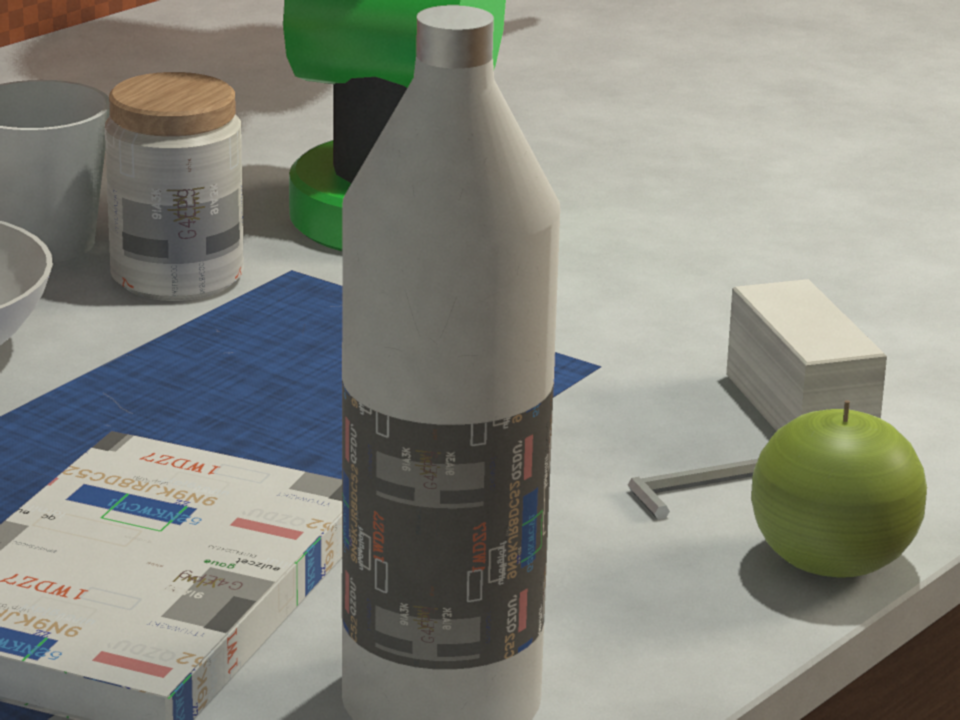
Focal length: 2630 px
1. Identify the one closer to the camera: the bottle near (447, 396) or the jar near (174, 186).
(1) the bottle (2) the jar
1
2. If you measured from the camera, would the block near (800, 353) or point (319, 171) be closer?
(1) point (319, 171) (2) the block near (800, 353)
2
3. In this image, which is closer: point (439, 707) or the cup near (52, 161)?
(1) point (439, 707) (2) the cup near (52, 161)
1
4. From where this photo was taken, how far away is point (411, 116)?
(1) 0.58 m (2) 0.18 m (3) 1.03 m (4) 0.32 m
3
5. Distance from point (319, 171) to the bottle near (447, 396)?
(1) 0.31 m (2) 1.18 m (3) 0.61 m (4) 0.16 m
3
6. Judging from the image, how far is the cup near (52, 161) from the block near (800, 353)?
(1) 0.47 m (2) 0.86 m
1
